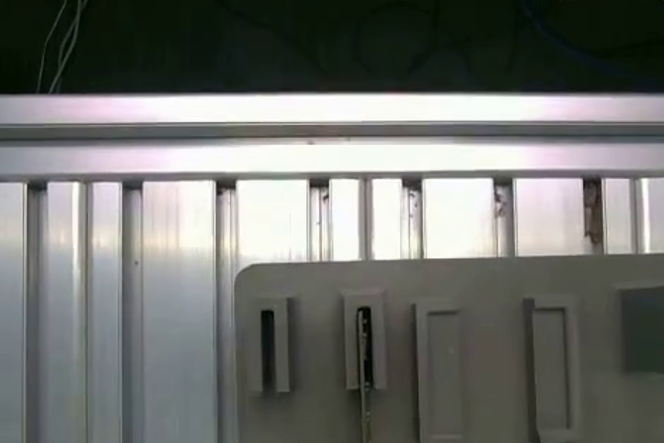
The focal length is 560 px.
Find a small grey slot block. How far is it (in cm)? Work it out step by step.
Position in the image: (552, 324)
Endpoints: (528, 371), (579, 368)
Apparent span = √((579 − 528)² + (371 − 368)²) = 51 px
Actual span ≈ 2.0 cm
Depth = focal length × actual span / apparent span = 560 × 2.0 / 51 = 22.0 cm
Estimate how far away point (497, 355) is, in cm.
23.2
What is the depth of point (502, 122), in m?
0.244
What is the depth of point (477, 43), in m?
1.085
